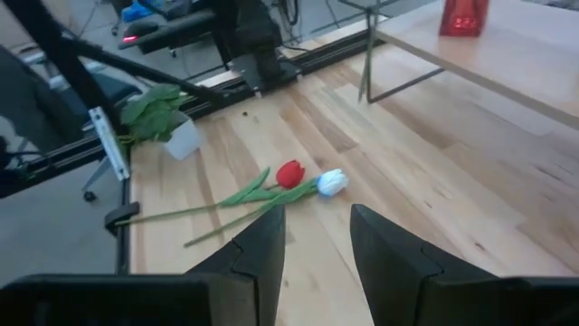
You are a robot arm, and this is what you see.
Is the white tulip at pixel [332, 182] too broad to fit between fingers with a 2 cm opening? Reply YES or NO. Answer: YES
Toward the white tulip at pixel [332, 182], how far does the red tulip at pixel [289, 174] need to go in each camera direction: left/right, up/down, forward/back? (in centimetres) A rough figure will do. Answer: right 6 cm, then down 1 cm, then back 3 cm
Would the gripper, opening to 2.7 cm, be wide enough for the red tulip at pixel [289, 174]? Reply YES or NO. Answer: NO
